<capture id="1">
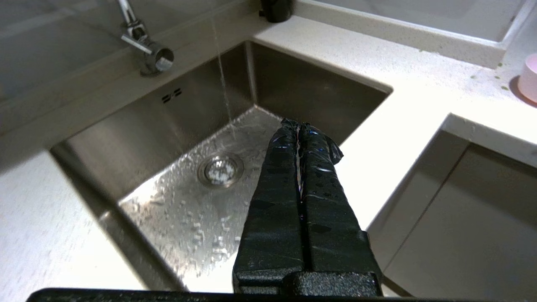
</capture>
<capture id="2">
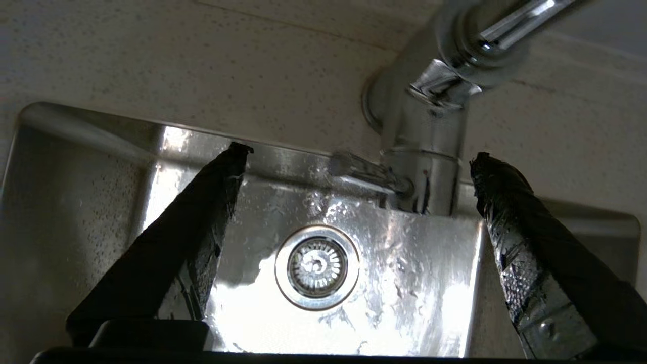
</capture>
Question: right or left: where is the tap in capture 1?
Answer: left

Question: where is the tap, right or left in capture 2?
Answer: right

